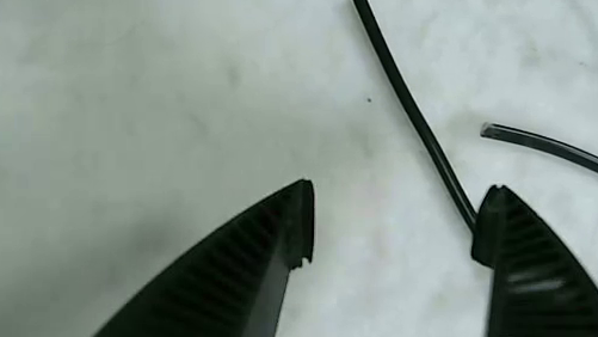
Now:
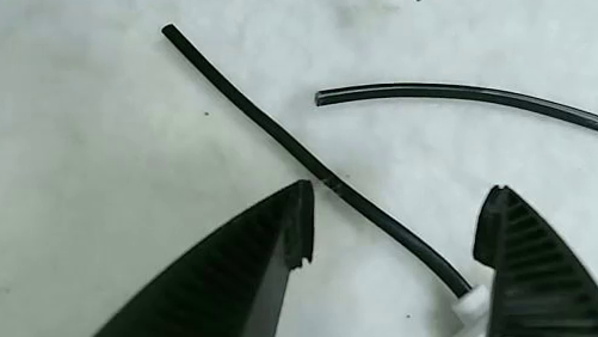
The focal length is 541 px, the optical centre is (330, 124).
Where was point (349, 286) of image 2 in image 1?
[453, 326]
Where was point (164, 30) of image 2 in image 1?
out of view
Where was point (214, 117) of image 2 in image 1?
[374, 106]
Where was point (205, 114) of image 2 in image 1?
[368, 99]
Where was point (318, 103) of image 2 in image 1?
[481, 133]
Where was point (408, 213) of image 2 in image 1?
hidden
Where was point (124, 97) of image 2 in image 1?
[293, 48]
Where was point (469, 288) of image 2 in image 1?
out of view
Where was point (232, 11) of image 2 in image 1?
[422, 2]
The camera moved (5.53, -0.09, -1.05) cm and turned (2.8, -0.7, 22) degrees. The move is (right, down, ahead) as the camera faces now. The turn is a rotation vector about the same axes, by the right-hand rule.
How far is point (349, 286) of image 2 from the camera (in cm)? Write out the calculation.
In image 1: (453, 326)
Lens distortion: small
Without the rotation = (453, 326) rotated by (-2.8, 0.7, -22) degrees = (535, 293)
Parallax in x = 535 - 349 = 186 px
Pixels from centre = 535 - 330 = 205 px
Depth = (focal length * move right - pixels from centre * move ahead) / parallax = (541 * 5.53 - 205 * (-1.05)) / 186 = (2991.73 - (-215.25)) / 186 = 3206.98 / 186 = 17.2 cm
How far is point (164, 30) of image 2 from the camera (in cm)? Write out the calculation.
In image 1: out of view, so can't triangulate
Depth by eye ≈ 19.5 cm
